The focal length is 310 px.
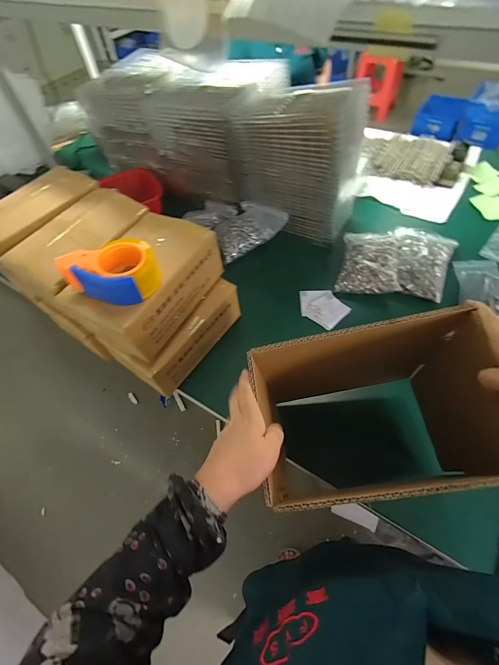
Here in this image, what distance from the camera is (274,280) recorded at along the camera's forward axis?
1.09 meters

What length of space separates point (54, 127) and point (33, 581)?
6.969 ft

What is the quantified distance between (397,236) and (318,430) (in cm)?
57.8

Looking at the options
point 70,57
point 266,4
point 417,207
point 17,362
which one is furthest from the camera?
point 17,362

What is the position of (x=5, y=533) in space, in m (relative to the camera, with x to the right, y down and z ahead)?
(-1.145, 0.944, 1.409)

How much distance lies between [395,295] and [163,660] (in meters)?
1.25

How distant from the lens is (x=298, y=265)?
102.2cm

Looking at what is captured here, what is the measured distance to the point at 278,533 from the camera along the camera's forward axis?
1.14 m

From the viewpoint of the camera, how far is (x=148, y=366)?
0.57 meters

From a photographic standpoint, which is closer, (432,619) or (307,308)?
(432,619)

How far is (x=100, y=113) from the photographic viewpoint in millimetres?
1001

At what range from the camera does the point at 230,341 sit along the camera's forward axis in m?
1.17

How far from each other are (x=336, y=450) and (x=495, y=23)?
0.79 metres

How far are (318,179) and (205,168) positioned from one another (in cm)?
36.7

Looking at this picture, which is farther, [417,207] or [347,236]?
[417,207]

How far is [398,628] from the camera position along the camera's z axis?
7.20 inches

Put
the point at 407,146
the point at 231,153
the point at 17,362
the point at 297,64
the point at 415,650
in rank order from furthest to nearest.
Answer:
the point at 17,362
the point at 297,64
the point at 407,146
the point at 231,153
the point at 415,650

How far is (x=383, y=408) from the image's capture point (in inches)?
24.81

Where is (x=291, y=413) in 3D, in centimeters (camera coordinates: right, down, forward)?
(10.5, 20.1, 75.4)

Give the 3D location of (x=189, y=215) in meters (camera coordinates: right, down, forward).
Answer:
(-0.183, -0.357, 0.941)

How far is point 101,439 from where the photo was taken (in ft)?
4.64

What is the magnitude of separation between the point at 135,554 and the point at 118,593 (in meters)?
0.03
